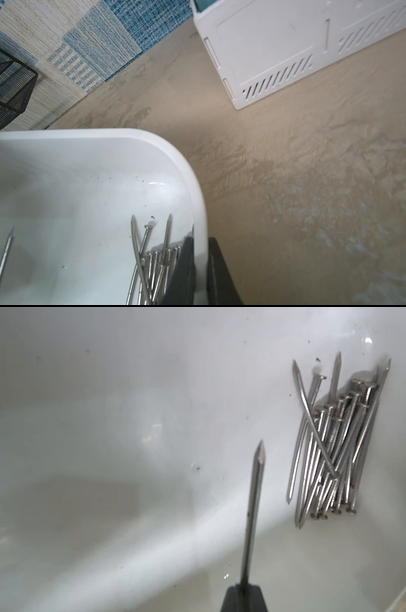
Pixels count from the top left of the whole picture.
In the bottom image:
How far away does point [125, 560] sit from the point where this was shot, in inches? 5.6 inches
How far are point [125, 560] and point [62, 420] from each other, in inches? 2.9 inches
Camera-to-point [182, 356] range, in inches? 4.6 inches
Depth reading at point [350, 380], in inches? 5.0 inches
